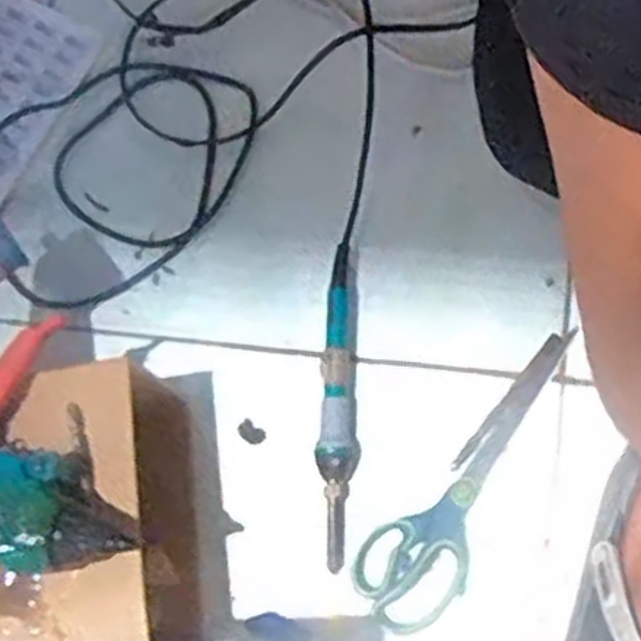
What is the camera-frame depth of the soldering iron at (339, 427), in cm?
59.3
